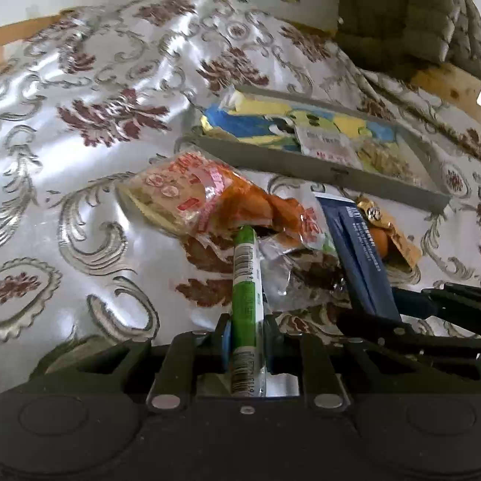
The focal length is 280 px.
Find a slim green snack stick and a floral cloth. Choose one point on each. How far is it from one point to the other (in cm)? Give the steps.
Slim green snack stick: at (247, 298), depth ≈ 15.3 cm
Floral cloth: at (50, 256), depth ≈ 15.7 cm
Gap across the image ≈ 13.9 cm
Depth gap = 15.7 - 15.3 = 0.4 cm
Distance = √(gap across the image² + depth gap²) = √(13.9² + 0.4²) = 13.9 cm
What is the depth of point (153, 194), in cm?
20.8
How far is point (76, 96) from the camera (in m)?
0.286
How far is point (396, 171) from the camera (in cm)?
33.3
